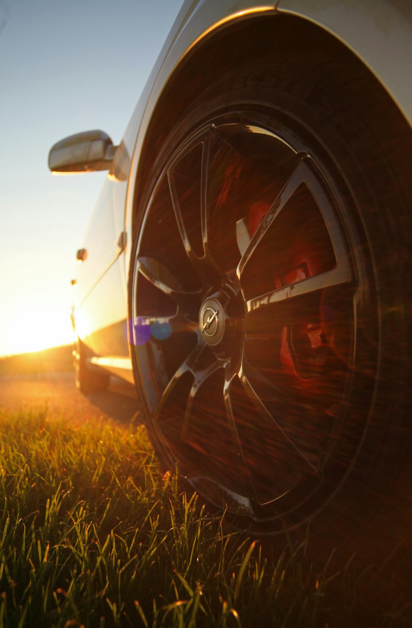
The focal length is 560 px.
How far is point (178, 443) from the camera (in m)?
0.720
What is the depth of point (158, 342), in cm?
78.2
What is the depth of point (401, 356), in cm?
46.4
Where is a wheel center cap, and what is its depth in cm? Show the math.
Pixel: (211, 321)
Edges: (211, 298), (212, 345)
Size in pixels = sqrt((212 - 211)^2 + (345 - 298)^2) = 47 px
True size: about 5.7 cm
Depth = focal length * true size / size in pixels = 560 * 5.7 / 47 = 67.9 cm
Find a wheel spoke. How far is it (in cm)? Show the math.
Pixel: (193, 207)
Edges: (188, 152), (204, 282)
Size in pixels = sqrt((204 - 188)^2 + (282 - 152)^2) = 131 px
True size: about 16.6 cm
Depth = focal length * true size / size in pixels = 560 * 16.6 / 131 = 71.0 cm
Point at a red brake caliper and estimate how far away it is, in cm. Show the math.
Pixel: (307, 333)
Edges: (268, 202), (315, 391)
Size in pixels = sqrt((315 - 268)^2 + (391 - 202)^2) = 195 px
True size: about 21.5 cm
Depth = focal length * true size / size in pixels = 560 * 21.5 / 195 = 61.7 cm
